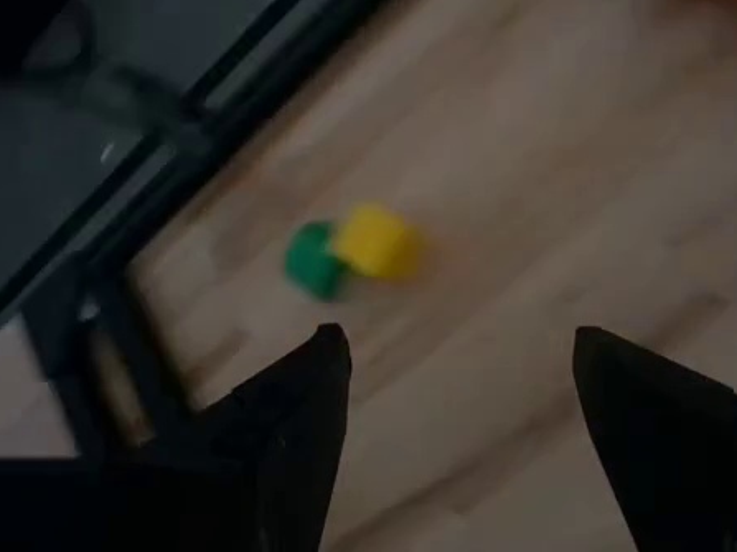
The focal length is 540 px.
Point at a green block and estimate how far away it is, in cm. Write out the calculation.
Location: (315, 267)
Endpoints: (307, 289), (329, 223)
Apparent size = sqrt((329 - 307)^2 + (289 - 223)^2) = 70 px
Real size: about 3.8 cm
Distance = focal length * real size / apparent size = 540 * 3.8 / 70 = 29.3 cm
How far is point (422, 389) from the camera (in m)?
0.265
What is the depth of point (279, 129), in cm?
32.7
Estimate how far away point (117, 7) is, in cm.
160.9
